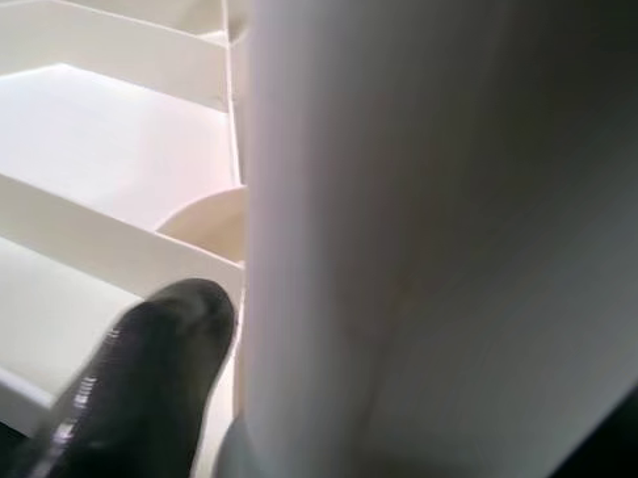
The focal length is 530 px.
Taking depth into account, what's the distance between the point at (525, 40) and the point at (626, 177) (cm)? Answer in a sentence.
A straight line from the point at (525, 40) to the point at (626, 177) would be 2.6 cm long.

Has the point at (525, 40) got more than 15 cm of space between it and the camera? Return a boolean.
false

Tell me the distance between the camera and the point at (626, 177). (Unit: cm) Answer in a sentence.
The camera sees the point at (626, 177) at a depth of 8.1 cm.

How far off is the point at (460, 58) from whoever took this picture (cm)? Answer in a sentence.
Looking through the camera, the point at (460, 58) is about 8.4 cm away.

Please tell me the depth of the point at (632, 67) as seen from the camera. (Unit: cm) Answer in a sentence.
The z-distance from the camera to the point at (632, 67) is 7.6 cm.

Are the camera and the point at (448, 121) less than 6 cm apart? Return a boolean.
false

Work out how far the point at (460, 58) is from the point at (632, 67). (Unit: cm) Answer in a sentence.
The distance of the point at (460, 58) from the point at (632, 67) is about 2.4 cm.

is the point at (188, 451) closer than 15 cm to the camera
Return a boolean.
true

